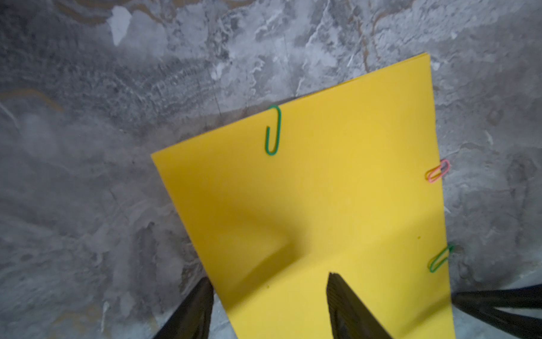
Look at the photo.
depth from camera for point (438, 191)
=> 13.0 cm
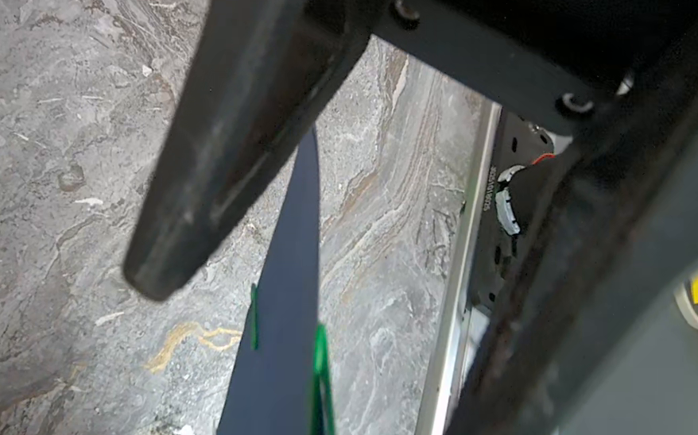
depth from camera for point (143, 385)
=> 25.2 cm
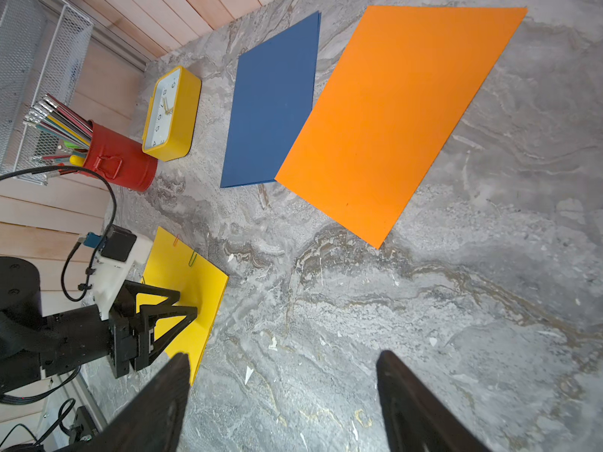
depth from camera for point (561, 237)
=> 18.0 cm
